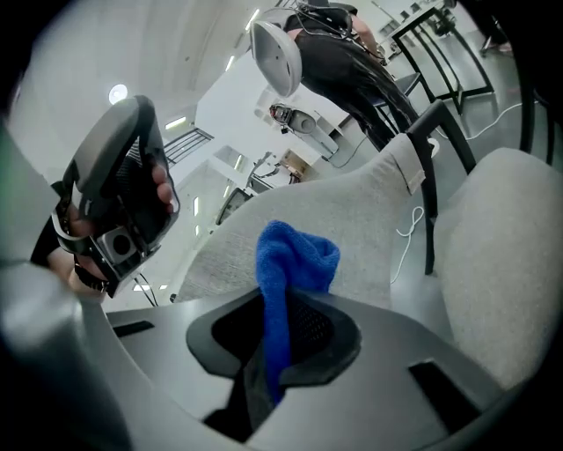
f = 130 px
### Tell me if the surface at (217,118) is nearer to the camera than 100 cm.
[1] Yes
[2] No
[2] No

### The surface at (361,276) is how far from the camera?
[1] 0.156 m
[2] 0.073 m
[1] 0.156 m

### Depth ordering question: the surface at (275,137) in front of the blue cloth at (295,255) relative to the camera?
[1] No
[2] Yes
[1] No

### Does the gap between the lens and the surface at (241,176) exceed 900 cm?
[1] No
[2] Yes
[1] No

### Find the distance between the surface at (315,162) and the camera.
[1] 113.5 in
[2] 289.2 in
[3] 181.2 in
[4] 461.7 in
[1] 113.5 in

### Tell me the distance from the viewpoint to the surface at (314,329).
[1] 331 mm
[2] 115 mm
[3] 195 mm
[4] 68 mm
[4] 68 mm

